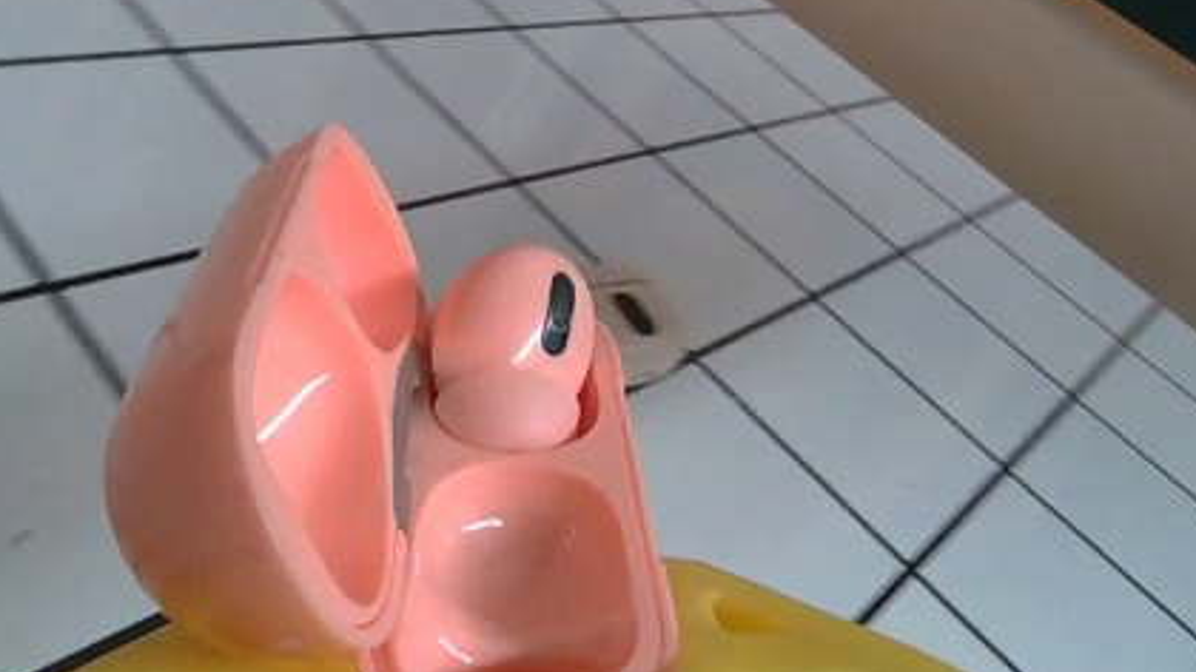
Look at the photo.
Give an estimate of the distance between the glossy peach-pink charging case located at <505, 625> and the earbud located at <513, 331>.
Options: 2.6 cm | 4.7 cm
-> 2.6 cm
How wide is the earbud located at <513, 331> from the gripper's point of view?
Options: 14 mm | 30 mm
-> 14 mm
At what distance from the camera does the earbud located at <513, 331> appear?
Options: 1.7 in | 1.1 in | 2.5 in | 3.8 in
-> 3.8 in
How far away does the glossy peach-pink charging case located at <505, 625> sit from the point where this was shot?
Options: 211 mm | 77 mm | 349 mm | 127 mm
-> 77 mm
